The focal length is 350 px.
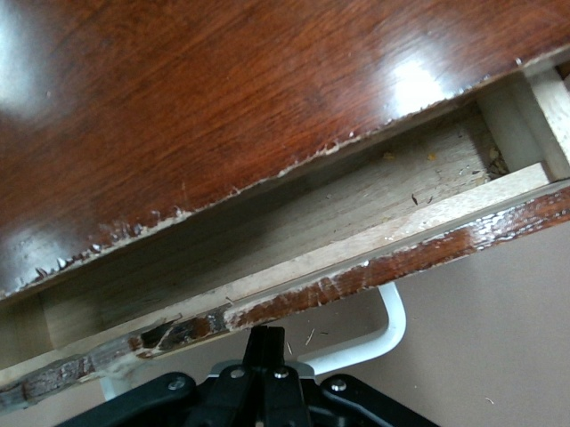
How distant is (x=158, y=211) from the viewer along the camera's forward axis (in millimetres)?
119

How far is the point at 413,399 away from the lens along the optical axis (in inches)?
11.30

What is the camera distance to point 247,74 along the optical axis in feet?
0.362

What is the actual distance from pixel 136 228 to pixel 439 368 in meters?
0.269

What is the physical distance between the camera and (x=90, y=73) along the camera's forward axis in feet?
0.424

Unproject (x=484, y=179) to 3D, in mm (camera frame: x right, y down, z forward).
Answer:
(82, -16, 143)

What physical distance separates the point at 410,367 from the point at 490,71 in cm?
26.4

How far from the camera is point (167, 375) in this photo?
0.112 m

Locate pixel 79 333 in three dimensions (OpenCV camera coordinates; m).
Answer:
(-0.123, 0.068, 0.201)

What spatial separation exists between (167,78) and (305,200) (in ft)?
0.260

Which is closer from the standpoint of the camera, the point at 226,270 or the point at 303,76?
the point at 303,76

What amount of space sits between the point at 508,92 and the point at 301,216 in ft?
0.312

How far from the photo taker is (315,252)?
12.7 centimetres

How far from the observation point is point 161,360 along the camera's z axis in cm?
35.8

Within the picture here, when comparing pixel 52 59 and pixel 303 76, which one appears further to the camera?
pixel 52 59

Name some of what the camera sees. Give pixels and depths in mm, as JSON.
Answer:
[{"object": "white handle", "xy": [390, 322], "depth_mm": 272}]

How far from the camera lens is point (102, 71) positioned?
5.02 inches

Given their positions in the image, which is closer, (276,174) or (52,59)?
(276,174)
